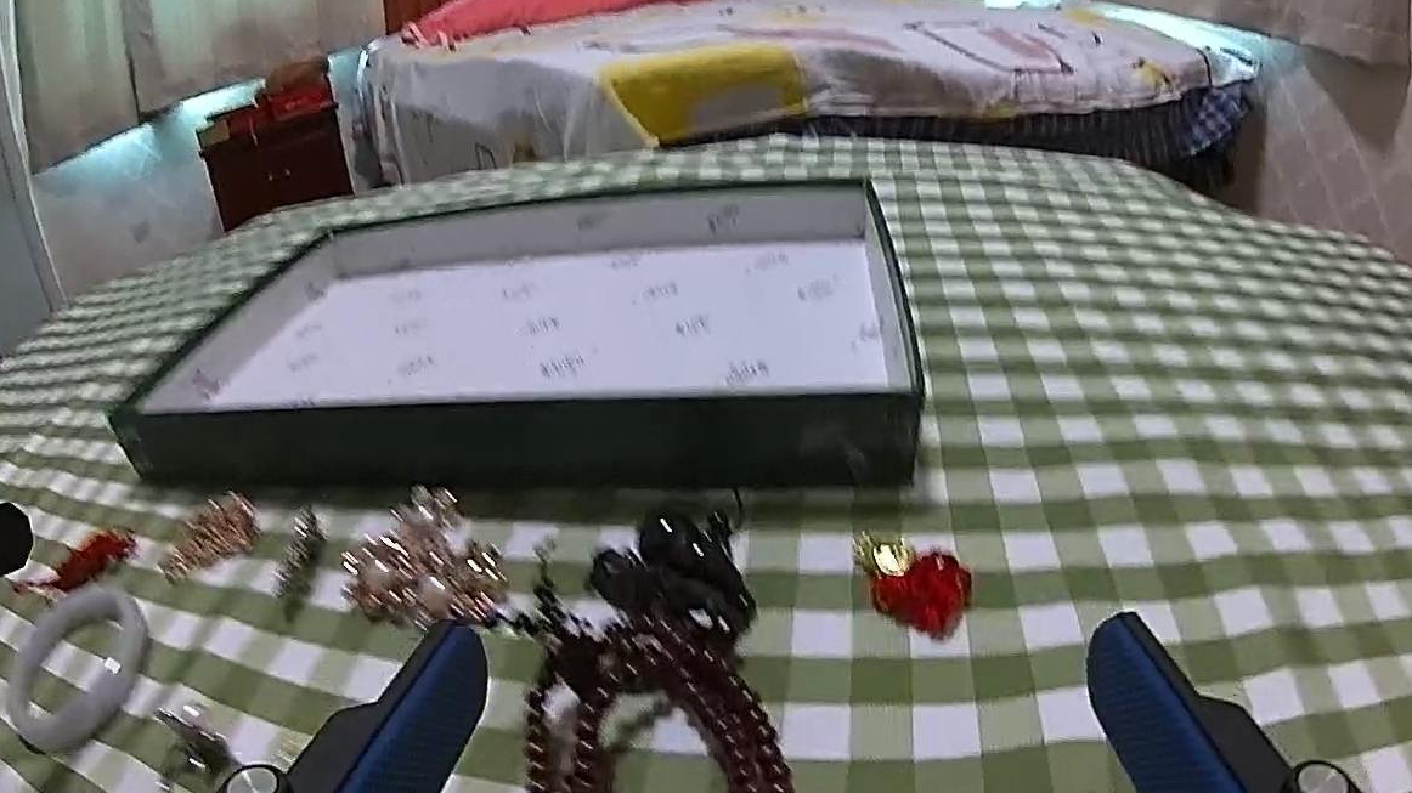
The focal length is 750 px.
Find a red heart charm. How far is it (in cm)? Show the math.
Location: (922, 579)
Endpoints: (866, 577), (970, 602)
Size in the image = √((970 - 866)² + (602 - 577)²) = 107 px
True size ≈ 2.8 cm
Depth = focal length × true size / size in the image = 750 × 2.8 / 107 = 19.6 cm
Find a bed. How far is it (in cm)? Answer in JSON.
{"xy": [807, 75], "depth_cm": 72.9}
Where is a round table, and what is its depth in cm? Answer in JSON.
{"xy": [1293, 513], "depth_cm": 19.9}
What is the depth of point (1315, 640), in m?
0.158
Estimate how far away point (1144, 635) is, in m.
0.097
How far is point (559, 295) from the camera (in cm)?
35.2
